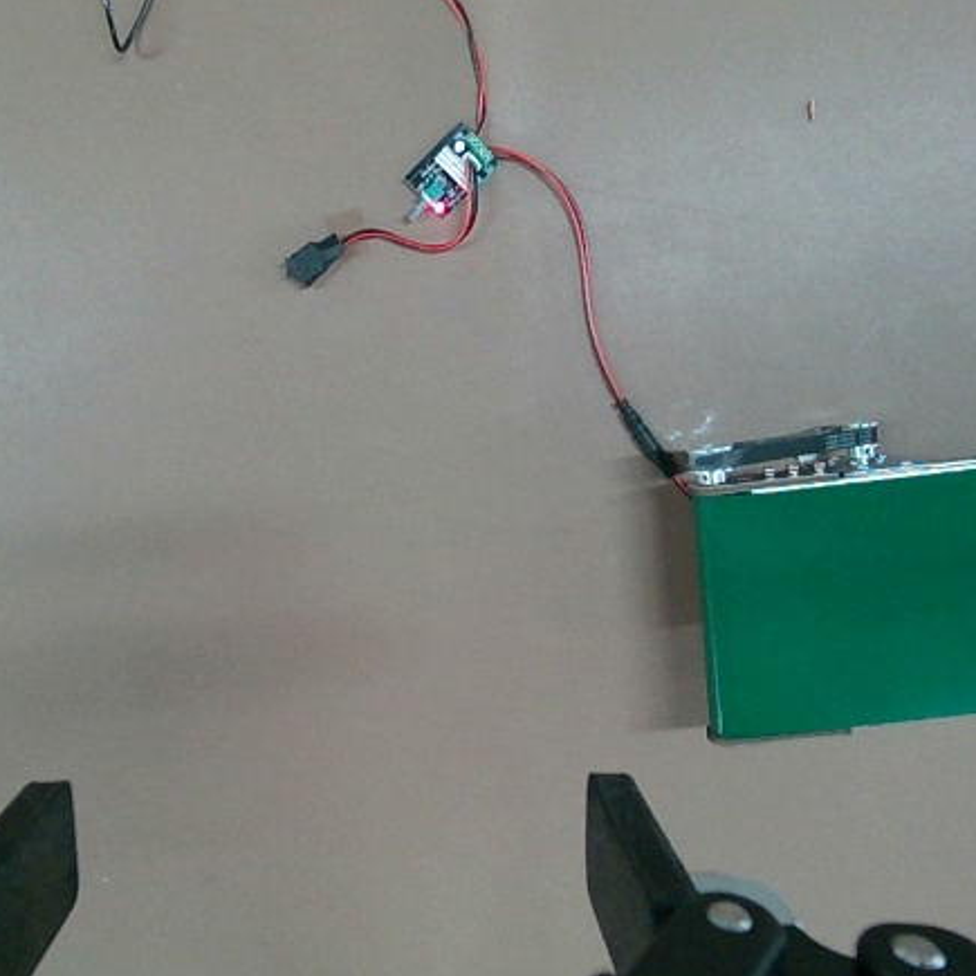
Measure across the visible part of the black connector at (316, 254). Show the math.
True size ≈ 3.8 cm
Edges: (292, 279), (335, 236)
Size in the image = sqrt((335 - 292)^2 + (279 - 236)^2) = 61 px
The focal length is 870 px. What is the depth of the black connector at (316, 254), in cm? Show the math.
Depth = focal length * true size / size in the image = 870 * 3.8 / 61 = 54.2 cm
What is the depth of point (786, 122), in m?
0.535
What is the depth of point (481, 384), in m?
0.565
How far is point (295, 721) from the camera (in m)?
0.600
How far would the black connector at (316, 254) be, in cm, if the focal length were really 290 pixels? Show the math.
Depth = focal length * true size / size in the image = 290 * 3.8 / 61 = 18.1 cm
